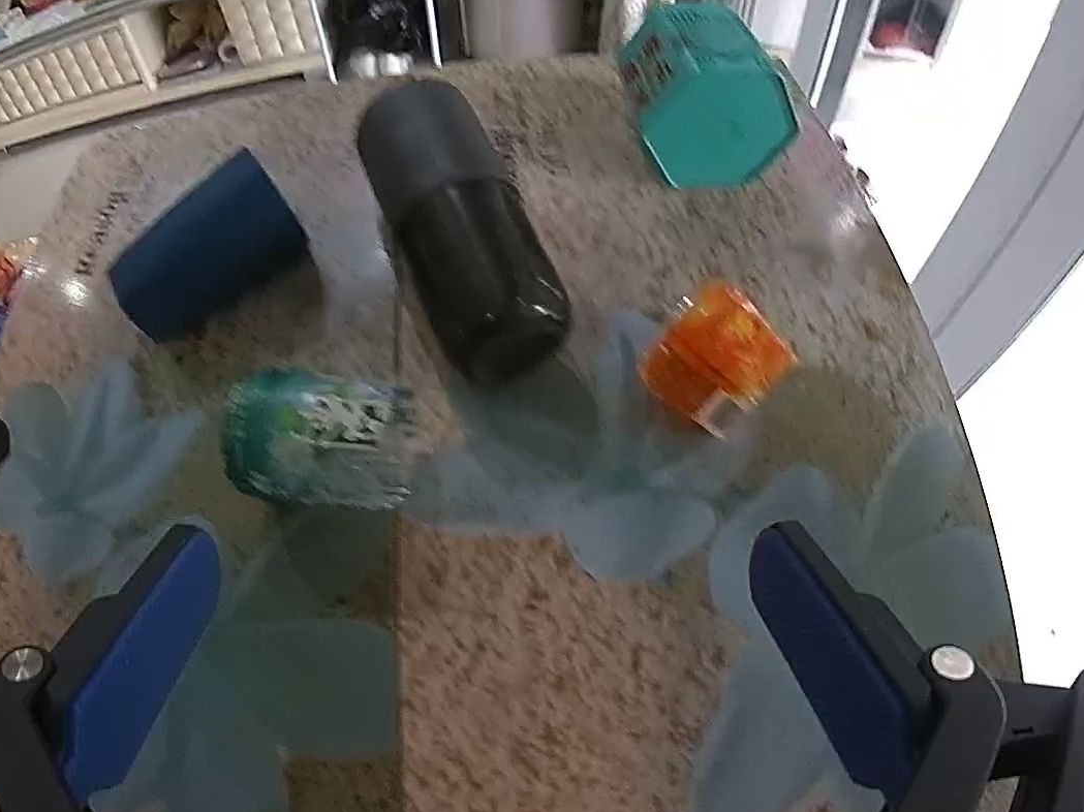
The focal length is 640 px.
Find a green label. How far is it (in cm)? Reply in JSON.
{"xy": [318, 437], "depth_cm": 25.5}
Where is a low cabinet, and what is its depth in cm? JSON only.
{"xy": [112, 68], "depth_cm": 161.9}
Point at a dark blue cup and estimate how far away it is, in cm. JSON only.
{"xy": [212, 261], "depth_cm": 33.4}
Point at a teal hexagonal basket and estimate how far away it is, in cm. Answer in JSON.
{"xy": [711, 110], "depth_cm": 34.3}
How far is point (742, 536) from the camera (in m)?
0.277
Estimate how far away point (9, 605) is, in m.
0.271
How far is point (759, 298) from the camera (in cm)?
34.9
